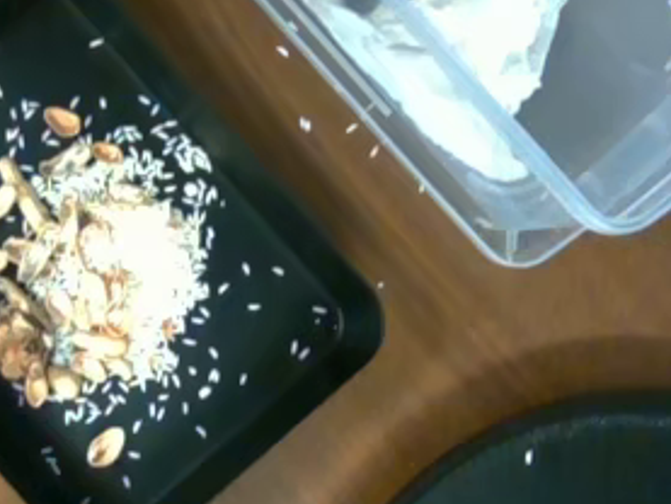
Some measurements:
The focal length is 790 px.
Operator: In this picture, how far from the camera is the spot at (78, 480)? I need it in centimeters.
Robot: 37.9 cm.
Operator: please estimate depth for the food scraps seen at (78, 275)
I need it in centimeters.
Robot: 38.5 cm.
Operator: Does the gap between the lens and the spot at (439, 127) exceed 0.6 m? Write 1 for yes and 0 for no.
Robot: 0
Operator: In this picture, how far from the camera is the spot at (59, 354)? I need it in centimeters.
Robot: 38.0 cm.
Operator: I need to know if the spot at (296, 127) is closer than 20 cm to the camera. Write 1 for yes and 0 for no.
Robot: 0
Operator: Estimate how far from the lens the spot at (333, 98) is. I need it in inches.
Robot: 16.8 in.
